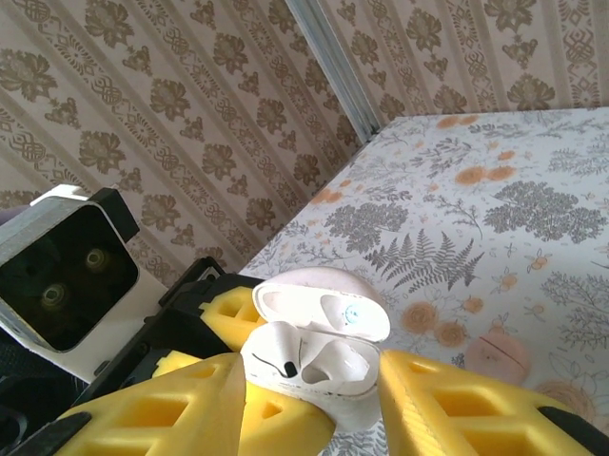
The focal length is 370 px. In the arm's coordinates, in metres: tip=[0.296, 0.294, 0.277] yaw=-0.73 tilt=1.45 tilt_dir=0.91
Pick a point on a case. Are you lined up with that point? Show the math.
Case: at (314, 353)
Going straight down, the gripper lands at: (348, 407)
Offset right in the image ≈ -0.005 m
Offset up in the image ≈ 0.014 m
Image right, in the arm's axes = (cos(yaw), sin(yaw)) = (cos(-0.73), sin(-0.73)) = (0.745, -0.667)
Image up, in the arm's axes = (-sin(yaw), cos(yaw)) = (0.667, 0.745)
Move = offset right × image right + offset up × image up = -0.005 × (0.745, -0.667) + 0.014 × (0.667, 0.745) = (0.006, 0.014) m
New position = tip + move = (0.296, 0.294) + (0.006, 0.014) = (0.302, 0.308) m
Length of the move = √(0.006² + 0.014²) = 0.015 m
Lined up (within 0.02 m)? 0.015 < 0.02, so yes
